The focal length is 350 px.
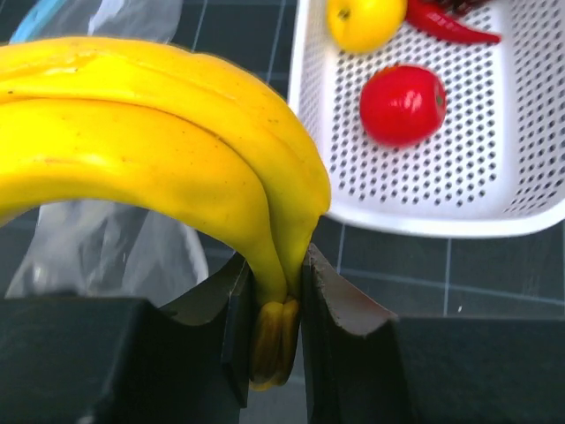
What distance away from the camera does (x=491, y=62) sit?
370 millimetres

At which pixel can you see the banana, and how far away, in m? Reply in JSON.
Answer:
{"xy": [151, 150], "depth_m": 0.076}

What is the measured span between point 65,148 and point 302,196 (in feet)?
0.195

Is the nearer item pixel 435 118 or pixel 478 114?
pixel 435 118

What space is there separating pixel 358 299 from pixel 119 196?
0.062m

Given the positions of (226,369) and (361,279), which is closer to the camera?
(226,369)

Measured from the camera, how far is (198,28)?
1.444 ft

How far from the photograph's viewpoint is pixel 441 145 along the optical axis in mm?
356

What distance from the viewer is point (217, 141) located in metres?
0.086

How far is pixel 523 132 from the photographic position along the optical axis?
330mm

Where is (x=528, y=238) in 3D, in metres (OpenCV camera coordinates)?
(0.235, 0.026, 0.328)

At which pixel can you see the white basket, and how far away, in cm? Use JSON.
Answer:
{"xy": [424, 220], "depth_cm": 26.2}

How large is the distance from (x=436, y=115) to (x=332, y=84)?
0.122 metres

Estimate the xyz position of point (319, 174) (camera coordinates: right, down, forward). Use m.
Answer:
(0.011, -0.011, 0.104)

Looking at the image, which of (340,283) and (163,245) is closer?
(340,283)

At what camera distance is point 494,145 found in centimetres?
34.9

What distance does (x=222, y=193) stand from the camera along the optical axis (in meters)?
0.086

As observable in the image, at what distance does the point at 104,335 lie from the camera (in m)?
0.033

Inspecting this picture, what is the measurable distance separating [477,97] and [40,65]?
0.403 metres
